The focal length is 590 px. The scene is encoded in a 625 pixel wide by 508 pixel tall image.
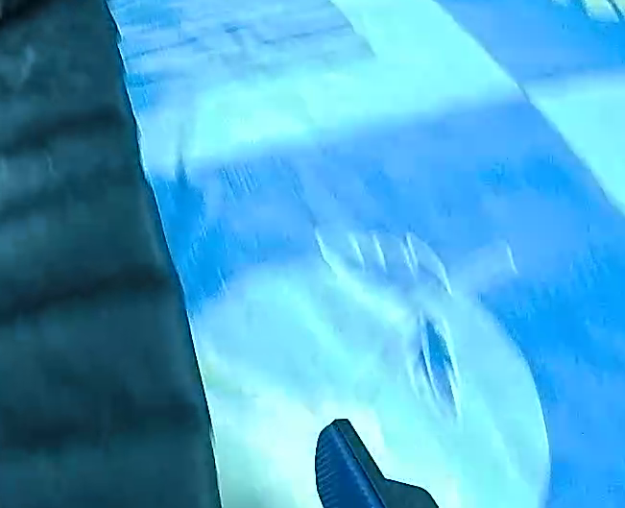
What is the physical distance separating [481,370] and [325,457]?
63mm

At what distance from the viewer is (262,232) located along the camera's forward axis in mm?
177

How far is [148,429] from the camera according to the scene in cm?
12.6

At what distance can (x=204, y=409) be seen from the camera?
0.132 m

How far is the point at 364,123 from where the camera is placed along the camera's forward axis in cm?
20.7

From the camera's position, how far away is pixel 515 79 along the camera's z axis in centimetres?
22.4

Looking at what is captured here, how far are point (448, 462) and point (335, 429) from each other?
0.047 meters

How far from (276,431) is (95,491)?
4.6 centimetres

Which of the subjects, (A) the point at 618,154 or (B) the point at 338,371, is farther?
(A) the point at 618,154

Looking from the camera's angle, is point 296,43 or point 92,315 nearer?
point 92,315

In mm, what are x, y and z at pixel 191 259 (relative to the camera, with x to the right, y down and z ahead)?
(-35, 2, 170)

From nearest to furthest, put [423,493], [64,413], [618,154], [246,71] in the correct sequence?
[423,493], [64,413], [618,154], [246,71]

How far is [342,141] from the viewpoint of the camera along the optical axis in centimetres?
20.1

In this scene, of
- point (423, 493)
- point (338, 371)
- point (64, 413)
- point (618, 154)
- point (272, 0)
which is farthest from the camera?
point (272, 0)

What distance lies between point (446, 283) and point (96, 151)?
0.113 metres

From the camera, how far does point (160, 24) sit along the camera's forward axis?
254 millimetres

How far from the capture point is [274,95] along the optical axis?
0.714 ft

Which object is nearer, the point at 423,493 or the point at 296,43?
the point at 423,493

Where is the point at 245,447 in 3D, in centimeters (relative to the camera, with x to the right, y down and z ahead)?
(-1.5, 4.7, 13.6)

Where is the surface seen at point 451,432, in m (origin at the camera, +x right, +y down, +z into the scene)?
(0.036, 0.043, 0.140)

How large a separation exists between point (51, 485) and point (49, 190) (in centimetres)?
8.9

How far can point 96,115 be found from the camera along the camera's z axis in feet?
0.608

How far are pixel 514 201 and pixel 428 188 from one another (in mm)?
29
